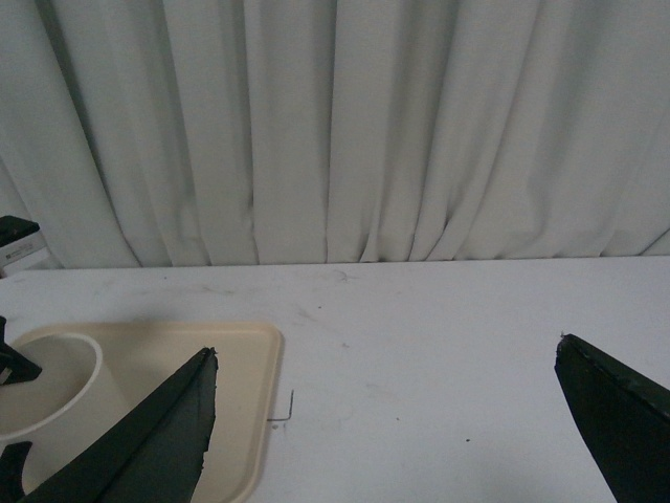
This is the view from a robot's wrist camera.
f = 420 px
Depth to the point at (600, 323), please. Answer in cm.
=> 51.7 cm.
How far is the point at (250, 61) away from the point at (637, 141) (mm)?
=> 482 mm.
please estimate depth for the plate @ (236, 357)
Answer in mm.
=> 466 mm.
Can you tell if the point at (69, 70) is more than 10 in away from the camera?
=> Yes.
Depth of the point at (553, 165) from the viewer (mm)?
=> 551 mm.
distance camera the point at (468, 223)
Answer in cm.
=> 58.6 cm.
